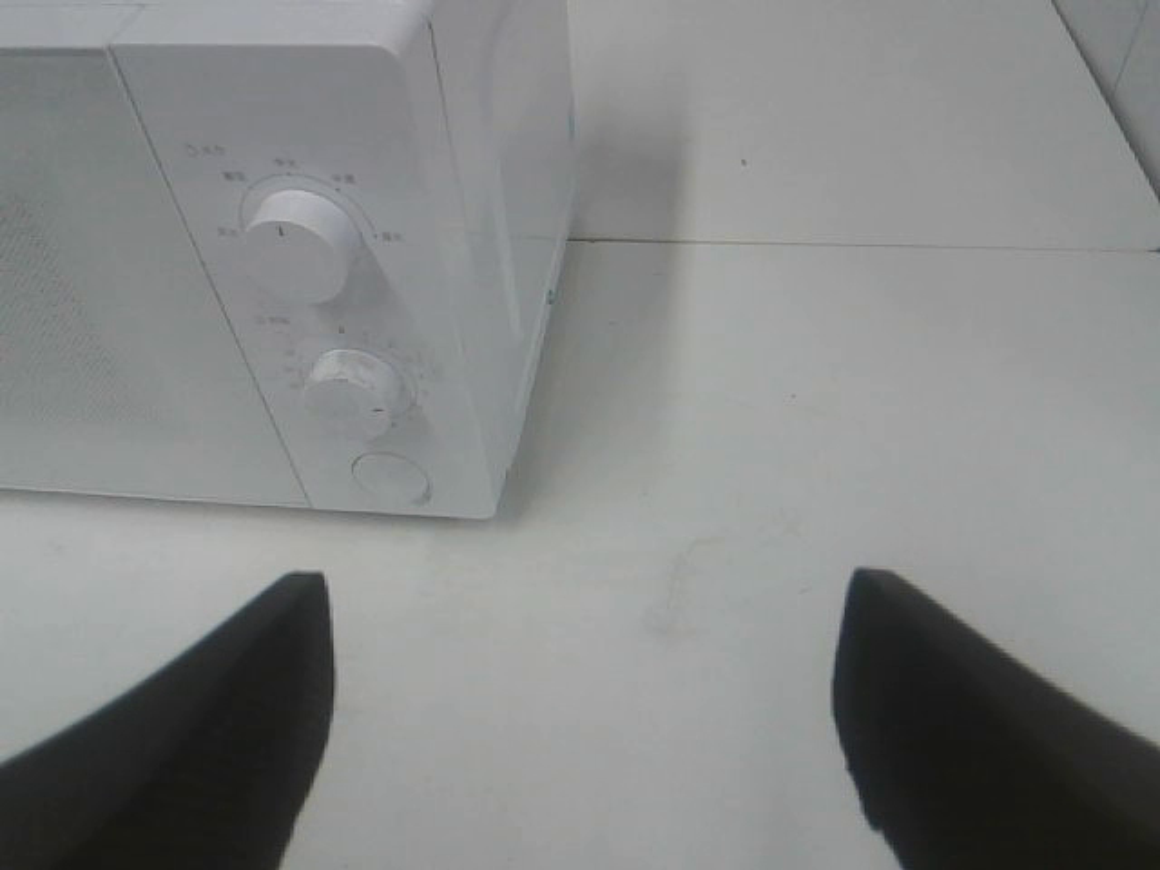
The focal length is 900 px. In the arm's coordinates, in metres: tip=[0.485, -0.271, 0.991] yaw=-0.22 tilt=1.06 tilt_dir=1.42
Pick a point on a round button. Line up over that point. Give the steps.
Round button: at (303, 243)
Going straight down, the gripper lands: below the image
Error right in the image ≈ -0.102 m
Error up in the image ≈ 0.184 m
Image right, in the arm's axes = (cos(yaw), sin(yaw)) = (cos(-0.22), sin(-0.22)) = (0.976, -0.218)
Image up, in the arm's axes = (-sin(yaw), cos(yaw)) = (0.218, 0.976)
Move = error right × image right + error up × image up = -0.102 × (0.976, -0.218) + 0.184 × (0.218, 0.976) = (-0.059, 0.202) m
Goal = tip + move = (0.485, -0.271) + (-0.059, 0.202) = (0.426, -0.069) m
Length of the move = √((-0.059)² + 0.202²) = 0.210 m
Lined up already (within 0.02 m)? 0.210 ≥ 0.02, so no
